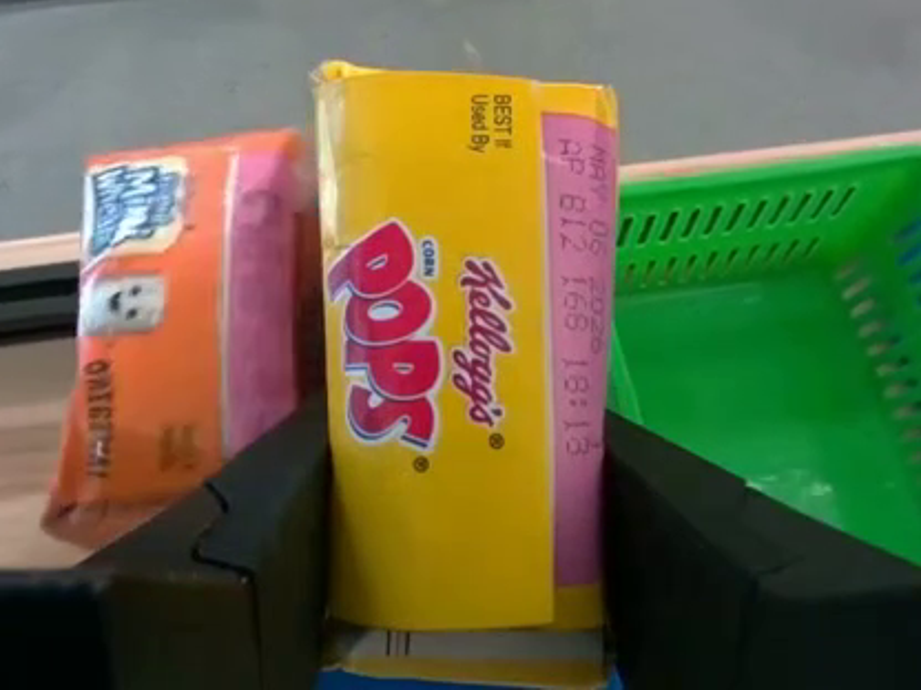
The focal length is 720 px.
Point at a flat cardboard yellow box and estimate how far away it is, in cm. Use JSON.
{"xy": [459, 337], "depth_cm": 8.0}
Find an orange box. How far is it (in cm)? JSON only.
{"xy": [184, 315], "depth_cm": 11.4}
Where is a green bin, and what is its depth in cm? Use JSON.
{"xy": [780, 370], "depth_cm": 24.0}
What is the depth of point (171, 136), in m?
1.27
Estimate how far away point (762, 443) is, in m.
0.23
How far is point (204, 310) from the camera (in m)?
0.11
